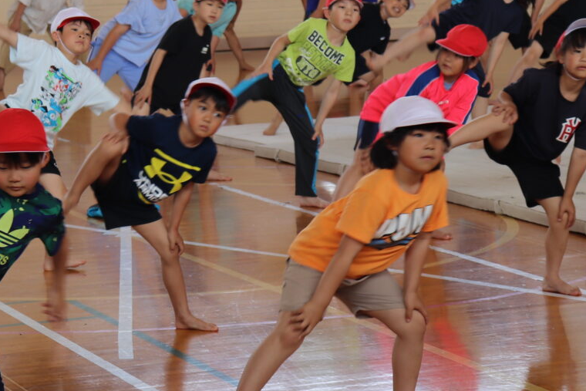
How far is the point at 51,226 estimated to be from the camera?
489 centimetres

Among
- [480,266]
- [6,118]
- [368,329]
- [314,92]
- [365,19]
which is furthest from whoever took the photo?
[314,92]

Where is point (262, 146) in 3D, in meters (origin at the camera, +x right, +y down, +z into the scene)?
(-0.26, -0.43, 12.39)

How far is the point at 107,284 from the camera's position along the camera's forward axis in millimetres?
7890

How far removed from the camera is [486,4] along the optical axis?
12.1 metres

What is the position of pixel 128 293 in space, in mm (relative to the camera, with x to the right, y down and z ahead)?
(-888, 530, 7669)

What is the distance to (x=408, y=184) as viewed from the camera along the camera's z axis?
4.97 metres

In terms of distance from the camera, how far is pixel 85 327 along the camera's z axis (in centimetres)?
695

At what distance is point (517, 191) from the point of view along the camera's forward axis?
33.1 feet

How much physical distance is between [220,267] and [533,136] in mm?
1929

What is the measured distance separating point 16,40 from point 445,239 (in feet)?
9.71

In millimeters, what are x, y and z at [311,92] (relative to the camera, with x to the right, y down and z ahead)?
(162, -904, 12550)

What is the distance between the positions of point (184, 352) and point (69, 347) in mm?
547

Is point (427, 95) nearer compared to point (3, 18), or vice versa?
point (427, 95)

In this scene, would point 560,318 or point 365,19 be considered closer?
point 560,318

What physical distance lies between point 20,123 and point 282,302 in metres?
1.17

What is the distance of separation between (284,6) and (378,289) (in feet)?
55.2

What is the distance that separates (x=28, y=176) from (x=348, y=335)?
2.57 m

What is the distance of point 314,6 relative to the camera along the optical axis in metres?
14.9

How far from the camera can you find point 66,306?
7.34 metres

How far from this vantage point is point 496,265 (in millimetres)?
8383

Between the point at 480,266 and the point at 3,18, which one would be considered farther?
the point at 3,18

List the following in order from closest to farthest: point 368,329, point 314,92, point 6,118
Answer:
point 6,118
point 368,329
point 314,92
